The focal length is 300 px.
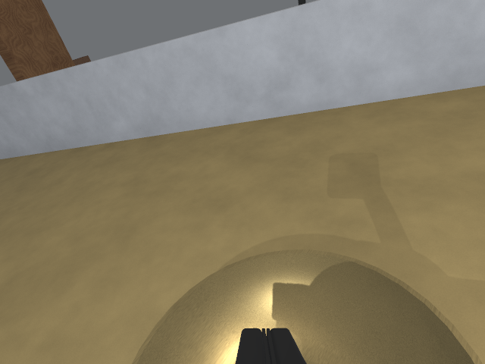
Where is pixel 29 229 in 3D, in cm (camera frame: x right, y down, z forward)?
(-30.2, 6.7, 42.4)

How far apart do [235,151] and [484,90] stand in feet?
1.23

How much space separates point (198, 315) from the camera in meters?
0.20

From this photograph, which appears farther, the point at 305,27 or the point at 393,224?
the point at 305,27

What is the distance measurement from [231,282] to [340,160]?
0.23 meters

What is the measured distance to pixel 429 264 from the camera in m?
0.22

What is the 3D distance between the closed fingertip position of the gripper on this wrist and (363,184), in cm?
23.5

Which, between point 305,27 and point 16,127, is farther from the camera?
point 16,127

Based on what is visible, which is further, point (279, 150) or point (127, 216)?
point (279, 150)

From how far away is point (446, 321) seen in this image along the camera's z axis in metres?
0.14

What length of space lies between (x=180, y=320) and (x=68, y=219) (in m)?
0.31

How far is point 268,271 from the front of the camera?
207 mm

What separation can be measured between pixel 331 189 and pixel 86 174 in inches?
17.51

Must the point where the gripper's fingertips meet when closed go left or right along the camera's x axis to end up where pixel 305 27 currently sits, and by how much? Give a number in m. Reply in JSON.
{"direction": "right", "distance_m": 0.086}

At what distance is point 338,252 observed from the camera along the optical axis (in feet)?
0.83

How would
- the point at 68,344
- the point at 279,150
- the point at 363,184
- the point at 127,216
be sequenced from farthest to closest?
the point at 279,150, the point at 127,216, the point at 363,184, the point at 68,344

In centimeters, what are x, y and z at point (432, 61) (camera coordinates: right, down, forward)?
(28.5, -18.1, 45.0)

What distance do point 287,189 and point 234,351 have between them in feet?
0.64

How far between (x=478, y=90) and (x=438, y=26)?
11.3 cm

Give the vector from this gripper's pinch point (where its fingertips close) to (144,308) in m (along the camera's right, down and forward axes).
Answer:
(-0.093, 0.031, 0.120)

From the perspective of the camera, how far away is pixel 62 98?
645 millimetres

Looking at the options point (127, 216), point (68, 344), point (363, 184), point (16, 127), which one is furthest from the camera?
point (16, 127)

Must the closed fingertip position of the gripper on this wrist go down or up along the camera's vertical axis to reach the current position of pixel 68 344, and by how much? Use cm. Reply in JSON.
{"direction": "down", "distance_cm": 5.5}

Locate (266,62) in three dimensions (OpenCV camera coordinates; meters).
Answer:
(0.040, -0.203, 0.506)

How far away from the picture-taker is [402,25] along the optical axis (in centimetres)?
43.4

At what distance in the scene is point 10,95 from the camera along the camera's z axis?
673 mm

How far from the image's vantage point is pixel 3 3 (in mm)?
1030
